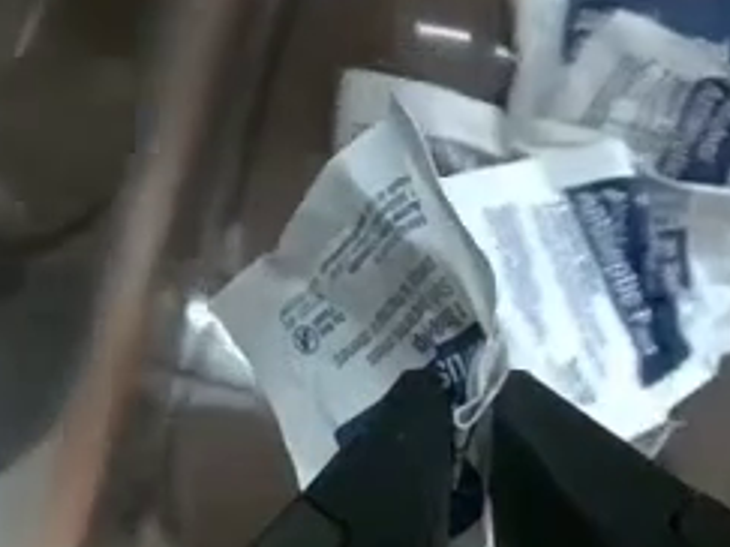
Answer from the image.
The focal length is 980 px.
Prompt: What distance separates the surface at (524, 281) from the camera? No need to be exact.
Response: approx. 16 centimetres

Prompt: From the camera, how far is the surface at (160, 1)? No need to be exact.
Response: approx. 18 centimetres

Prompt: If I'm looking through this camera, how far away is the surface at (422, 332)? No need to be exact.
Response: approx. 12 centimetres

Prompt: What distance is the surface at (175, 256) from the camera at? No need to be exact.
Response: approx. 19 centimetres

